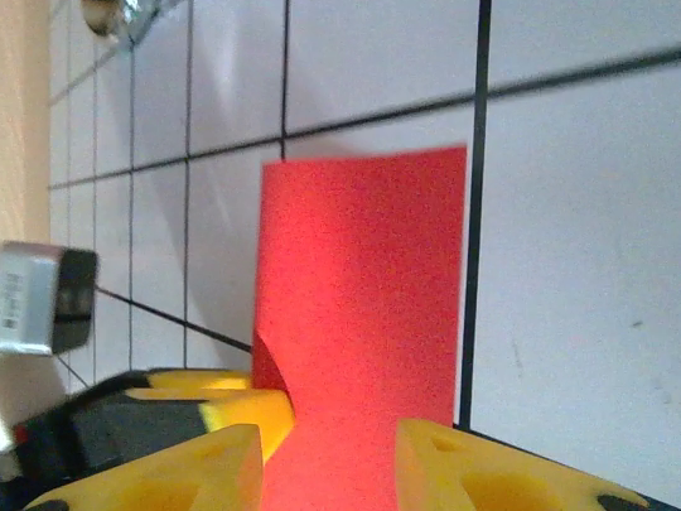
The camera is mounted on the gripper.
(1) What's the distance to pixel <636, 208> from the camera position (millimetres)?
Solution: 117
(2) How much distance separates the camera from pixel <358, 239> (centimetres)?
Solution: 18.4
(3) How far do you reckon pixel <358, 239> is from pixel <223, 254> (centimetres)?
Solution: 10.5
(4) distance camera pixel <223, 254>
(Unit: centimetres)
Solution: 26.3
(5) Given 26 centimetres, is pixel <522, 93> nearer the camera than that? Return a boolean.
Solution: true
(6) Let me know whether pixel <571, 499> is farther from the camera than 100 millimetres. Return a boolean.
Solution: false
